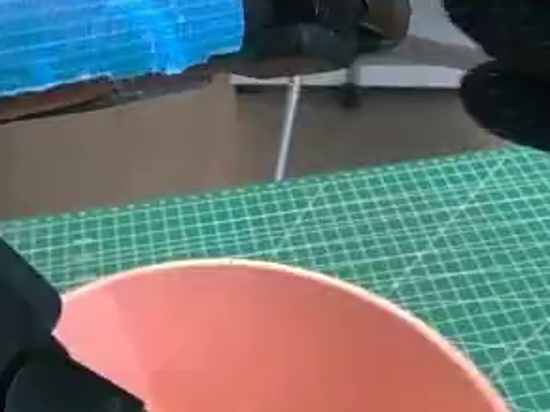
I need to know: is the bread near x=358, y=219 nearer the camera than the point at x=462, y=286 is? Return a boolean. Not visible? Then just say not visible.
not visible

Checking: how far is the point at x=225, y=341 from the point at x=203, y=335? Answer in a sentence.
The straight-line distance between the point at x=225, y=341 and the point at x=203, y=335 is 0.9 cm.

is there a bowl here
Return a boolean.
True

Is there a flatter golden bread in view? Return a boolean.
False

